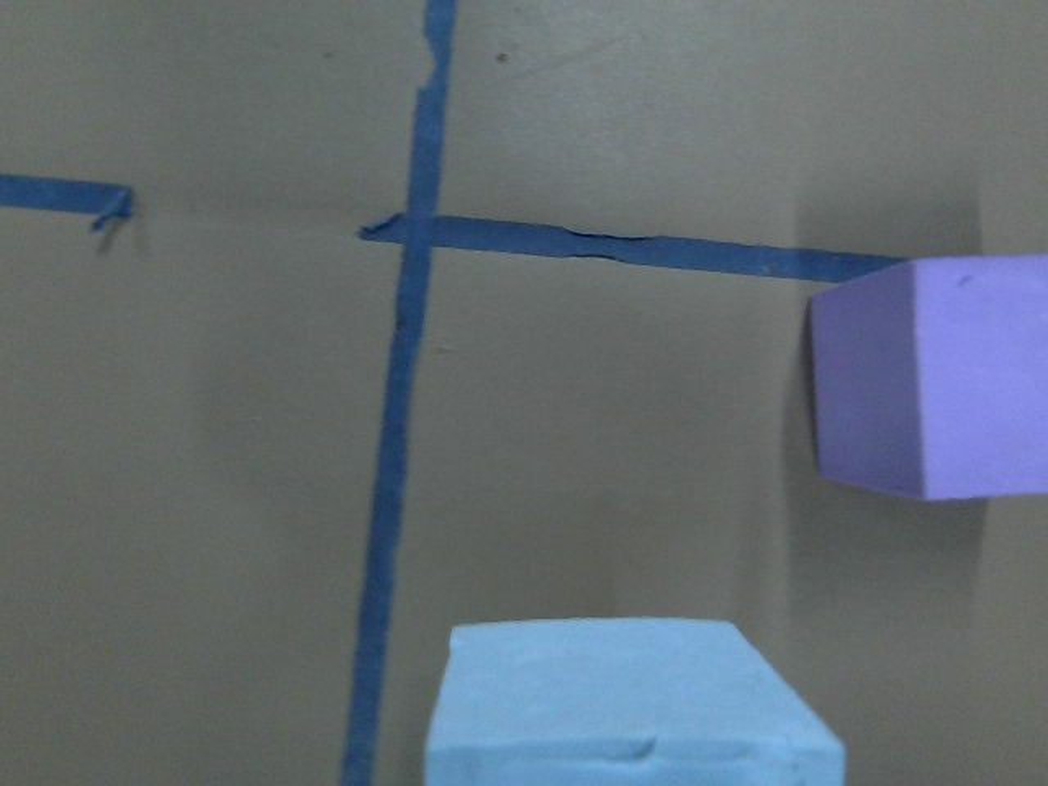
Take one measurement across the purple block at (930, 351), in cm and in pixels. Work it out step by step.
Real size ≈ 5.9 cm
Endpoints: (929, 260), (934, 499)
Apparent size = √((934 - 929)² + (499 - 260)²) = 239 px
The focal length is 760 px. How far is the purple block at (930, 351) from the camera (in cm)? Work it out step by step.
Depth = focal length × real size / apparent size = 760 × 5.9 / 239 = 18.8 cm
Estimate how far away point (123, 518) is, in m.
0.230
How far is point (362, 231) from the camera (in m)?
0.236
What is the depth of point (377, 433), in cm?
23.5
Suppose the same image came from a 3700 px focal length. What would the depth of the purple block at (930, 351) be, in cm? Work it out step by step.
Depth = focal length × real size / apparent size = 3700 × 5.9 / 239 = 91.3 cm
